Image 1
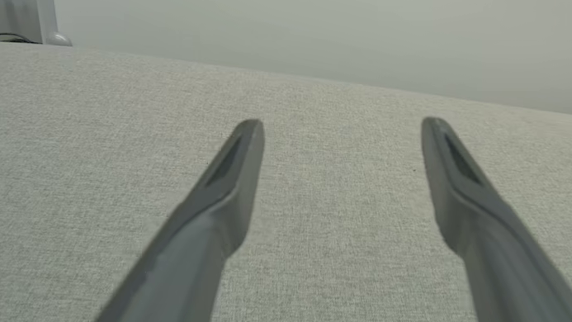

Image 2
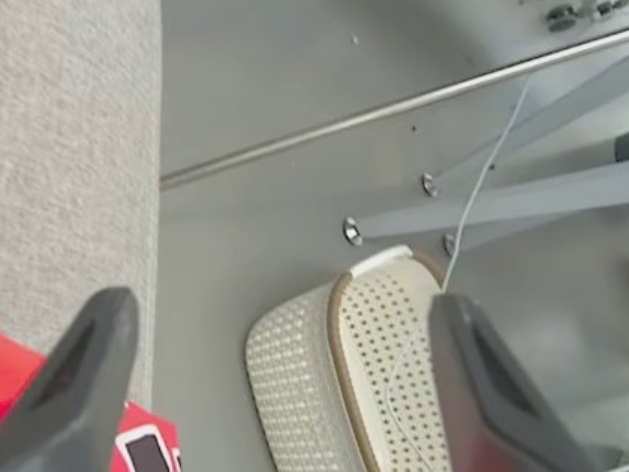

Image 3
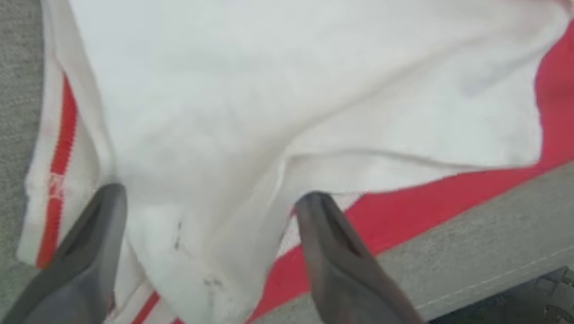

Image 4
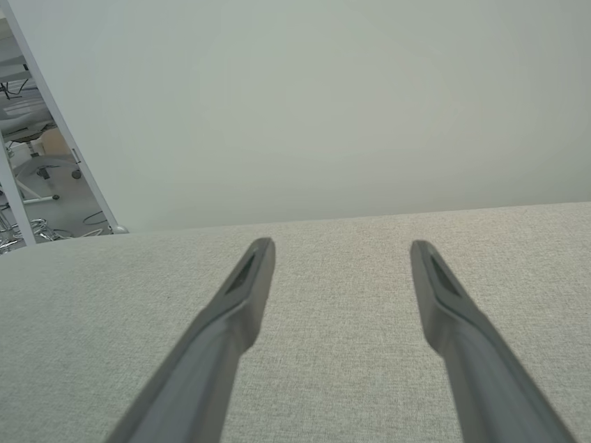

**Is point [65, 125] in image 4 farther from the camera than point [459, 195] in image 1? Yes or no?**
yes

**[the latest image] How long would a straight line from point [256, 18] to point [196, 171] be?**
about 34.0 centimetres

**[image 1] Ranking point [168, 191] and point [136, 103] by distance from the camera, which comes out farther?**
point [136, 103]

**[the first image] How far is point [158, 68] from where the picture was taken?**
about 43.1 centimetres

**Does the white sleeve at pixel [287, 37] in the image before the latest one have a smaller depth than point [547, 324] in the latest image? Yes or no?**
yes

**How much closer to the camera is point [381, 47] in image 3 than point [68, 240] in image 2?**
10.4 centimetres

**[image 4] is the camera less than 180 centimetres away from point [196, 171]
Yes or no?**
yes

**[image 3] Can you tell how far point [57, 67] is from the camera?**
about 10.2 centimetres

